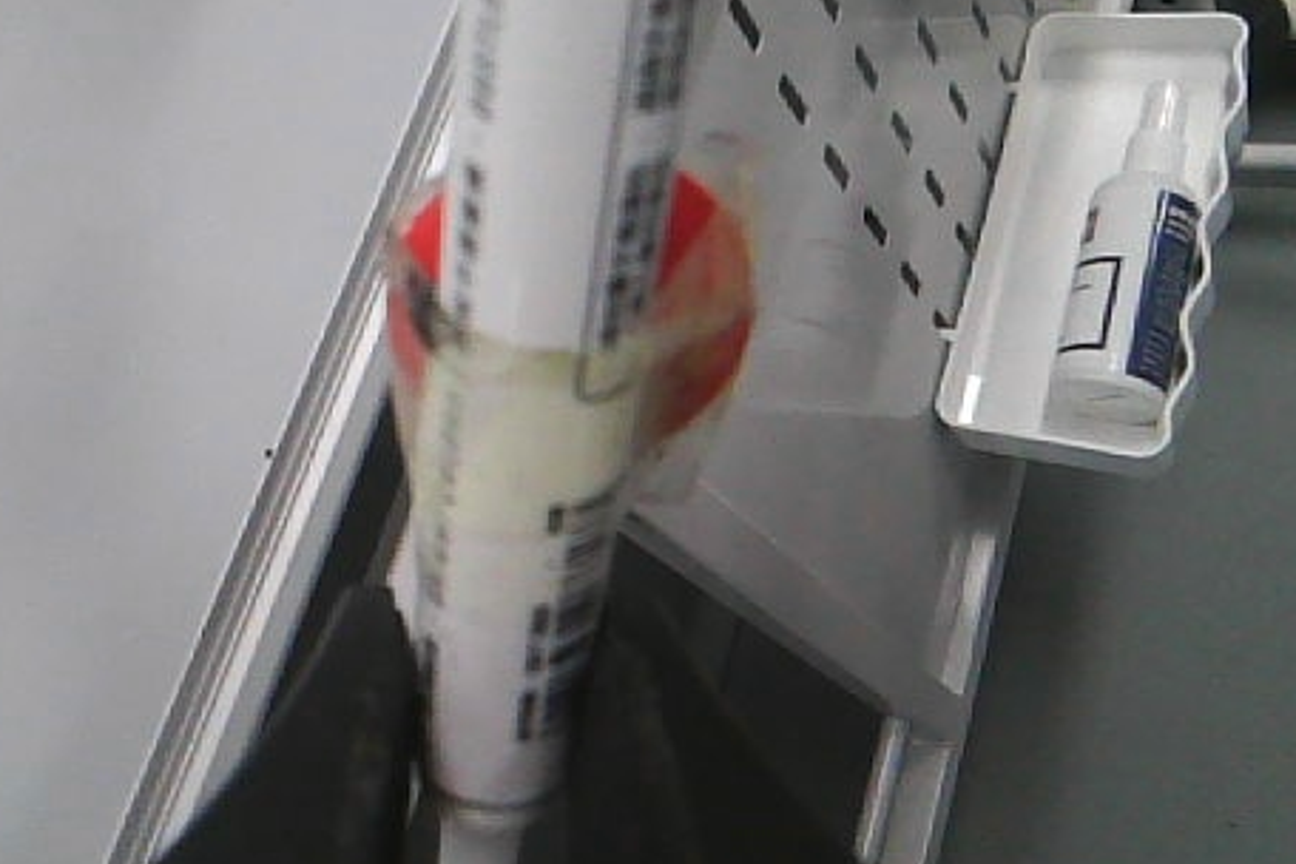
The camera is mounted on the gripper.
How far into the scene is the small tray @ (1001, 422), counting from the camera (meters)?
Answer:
about 0.552 m
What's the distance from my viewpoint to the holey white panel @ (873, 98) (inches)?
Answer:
about 19.3 in
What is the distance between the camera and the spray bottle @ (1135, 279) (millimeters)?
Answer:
about 531 mm
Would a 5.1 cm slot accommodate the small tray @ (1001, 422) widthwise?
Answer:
nope
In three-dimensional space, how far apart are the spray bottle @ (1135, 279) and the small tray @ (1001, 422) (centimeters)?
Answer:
about 7.3 cm
